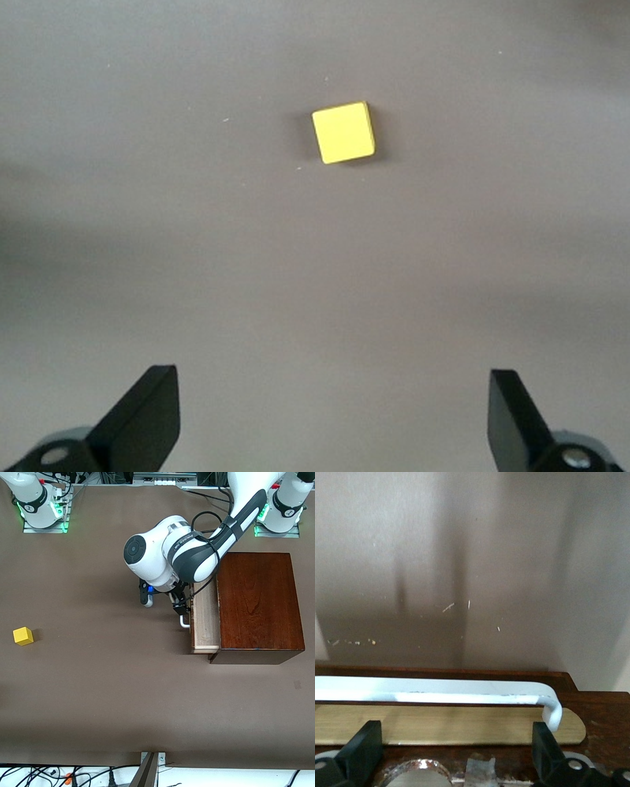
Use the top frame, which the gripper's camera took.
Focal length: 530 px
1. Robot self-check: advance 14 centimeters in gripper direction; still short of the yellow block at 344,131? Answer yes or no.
yes
